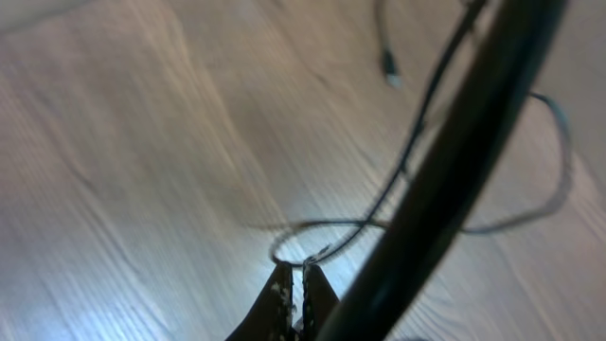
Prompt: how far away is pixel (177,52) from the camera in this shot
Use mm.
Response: 356

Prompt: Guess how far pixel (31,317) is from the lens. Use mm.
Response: 308

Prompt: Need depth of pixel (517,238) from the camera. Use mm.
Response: 383

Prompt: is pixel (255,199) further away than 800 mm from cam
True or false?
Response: false

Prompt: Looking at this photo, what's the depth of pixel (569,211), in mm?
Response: 396

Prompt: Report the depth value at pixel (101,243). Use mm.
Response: 323

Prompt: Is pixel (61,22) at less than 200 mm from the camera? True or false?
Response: false

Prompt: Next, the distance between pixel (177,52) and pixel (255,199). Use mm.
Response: 193

